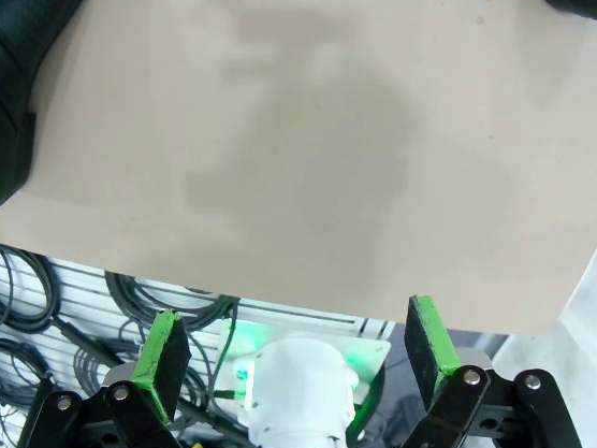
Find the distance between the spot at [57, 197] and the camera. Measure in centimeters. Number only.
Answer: 27.4
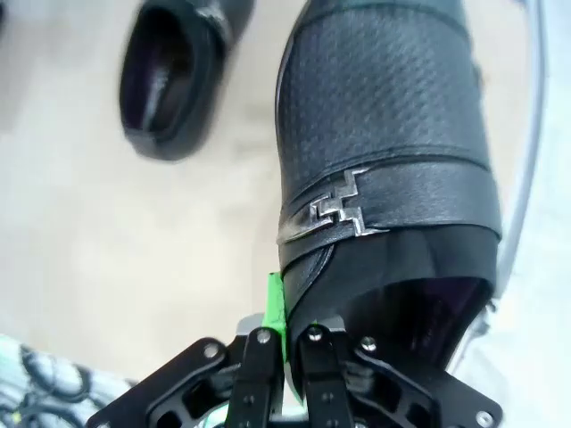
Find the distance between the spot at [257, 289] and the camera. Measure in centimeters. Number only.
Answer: 34.3
